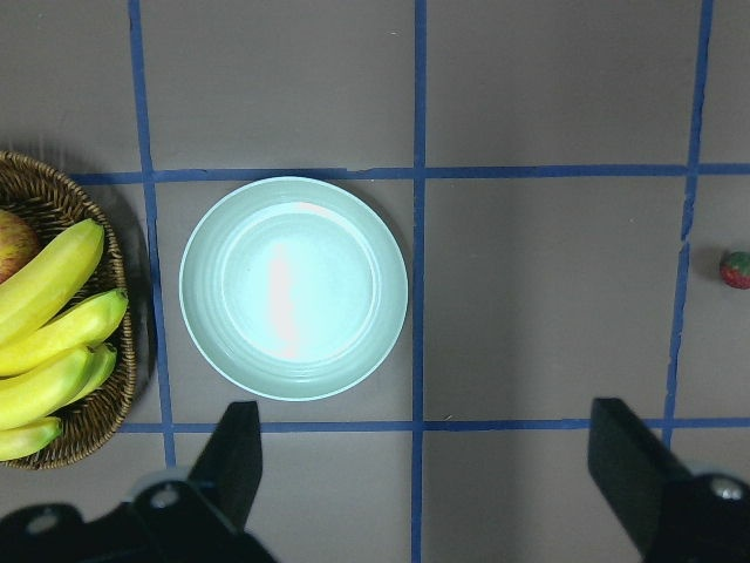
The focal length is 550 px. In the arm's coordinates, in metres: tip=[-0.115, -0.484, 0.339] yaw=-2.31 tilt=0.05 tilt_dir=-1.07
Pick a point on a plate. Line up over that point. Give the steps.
Plate: at (295, 286)
Spot straight below the gripper: (400, 266)
Offset right in the image ≈ -0.094 m
Offset up in the image ≈ -0.019 m
Image right, in the arm's axes = (cos(yaw), sin(yaw)) = (cos(-2.31), sin(-2.31)) = (-0.674, -0.739)
Image up, in the arm's axes = (-sin(yaw), cos(yaw)) = (0.739, -0.674)
Move = offset right × image right + offset up × image up = -0.094 × (-0.674, -0.739) + (-0.019) × (0.739, -0.674) = (0.049, 0.082) m
Target = tip + move = (-0.115, -0.484) + (0.049, 0.082) = (-0.066, -0.402) m
Distance to move = √(0.049² + 0.082²) = 0.096 m
Already lined up (within 0.02 m)? 0.096 ≥ 0.02, so no
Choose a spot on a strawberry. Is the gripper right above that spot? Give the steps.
Strawberry: at (728, 270)
Spot straight below the gripper: (400, 266)
Offset right in the image ≈ 0.286 m
Offset up in the image ≈ -0.008 m
Image right, in the arm's axes = (cos(yaw), sin(yaw)) = (cos(-2.31), sin(-2.31)) = (-0.674, -0.739)
Image up, in the arm's axes = (-sin(yaw), cos(yaw)) = (0.739, -0.674)
Move = offset right × image right + offset up × image up = 0.286 × (-0.674, -0.739) + (-0.008) × (0.739, -0.674) = (-0.199, -0.206) m
Target = tip + move = (-0.115, -0.484) + (-0.199, -0.206) = (-0.314, -0.690) m
Distance to move = √((-0.199)² + (-0.206)²) = 0.286 m
Lined up (within 0.02 m)? 0.286 ≥ 0.02, so no
